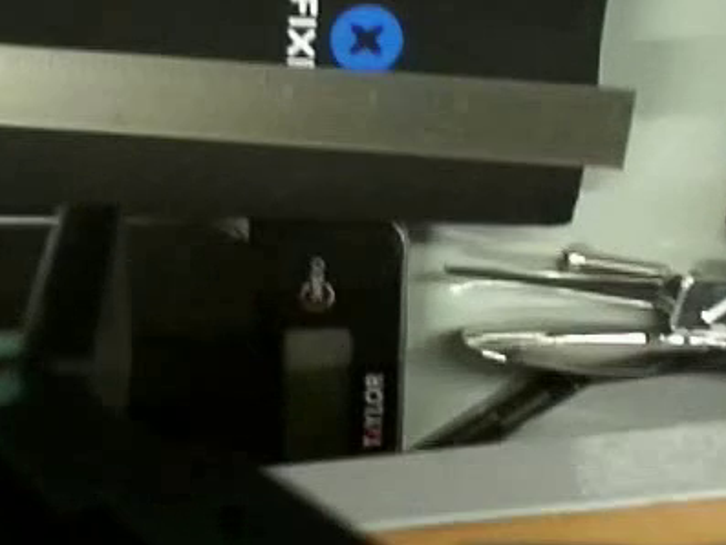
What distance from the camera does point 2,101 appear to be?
39.7cm

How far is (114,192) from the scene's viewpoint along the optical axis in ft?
1.367

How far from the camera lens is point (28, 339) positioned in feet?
0.407

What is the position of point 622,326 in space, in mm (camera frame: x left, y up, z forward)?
(-90, -18, 481)

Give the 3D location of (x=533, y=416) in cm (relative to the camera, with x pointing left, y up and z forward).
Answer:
(-5.9, -5.0, 48.1)

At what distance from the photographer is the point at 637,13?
435 mm

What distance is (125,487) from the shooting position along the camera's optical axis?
3.71 inches

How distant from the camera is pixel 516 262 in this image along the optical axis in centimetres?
46.9

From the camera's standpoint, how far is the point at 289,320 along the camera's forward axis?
0.440 metres

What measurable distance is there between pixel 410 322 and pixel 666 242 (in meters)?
0.092

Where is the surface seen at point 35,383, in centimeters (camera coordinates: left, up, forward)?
(2.8, -1.0, 11.5)

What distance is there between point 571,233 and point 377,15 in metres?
0.119

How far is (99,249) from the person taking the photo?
0.142m

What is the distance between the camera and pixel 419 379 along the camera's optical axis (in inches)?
18.87
